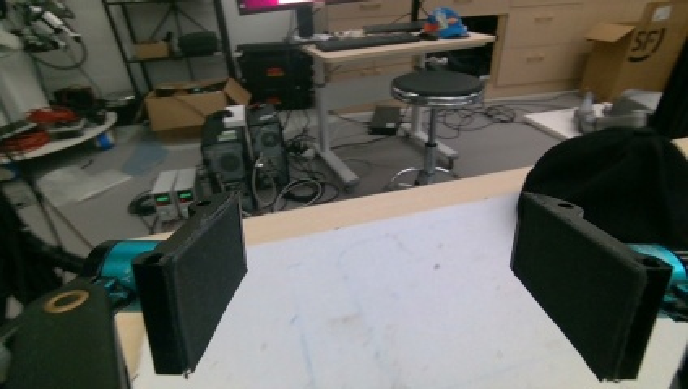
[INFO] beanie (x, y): (x=617, y=172)
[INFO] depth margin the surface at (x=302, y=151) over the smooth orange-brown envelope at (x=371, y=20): Not in the image.
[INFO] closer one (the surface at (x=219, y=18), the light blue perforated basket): Light blue perforated basket not visible.
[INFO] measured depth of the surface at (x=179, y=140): 2.37 metres.
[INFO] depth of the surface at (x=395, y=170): 1.83 metres.
